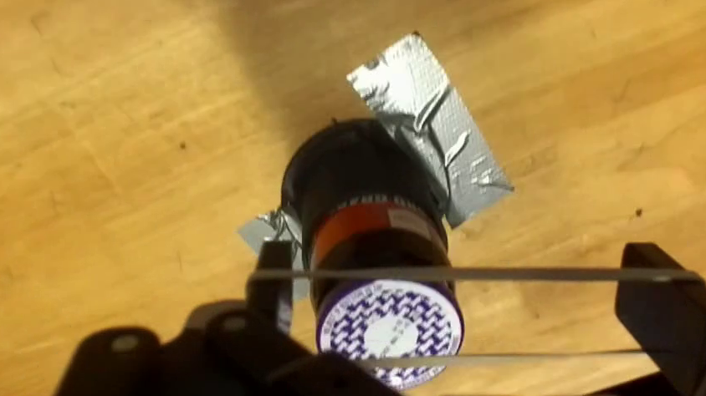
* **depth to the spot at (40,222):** 38.9 cm.
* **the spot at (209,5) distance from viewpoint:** 32.7 cm.
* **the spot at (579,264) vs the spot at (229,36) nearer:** The spot at (229,36).
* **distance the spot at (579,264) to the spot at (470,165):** 11.8 cm.
